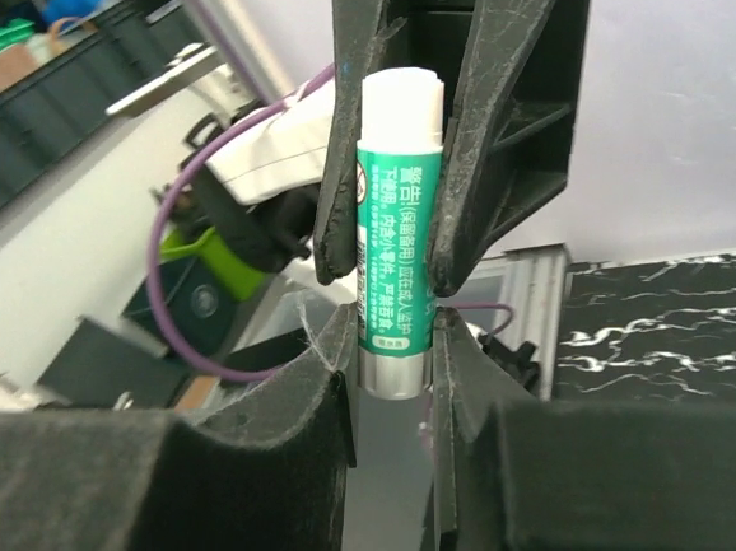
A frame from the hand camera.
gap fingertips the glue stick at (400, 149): 5.4 cm
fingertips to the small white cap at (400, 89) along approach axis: 1.2 cm
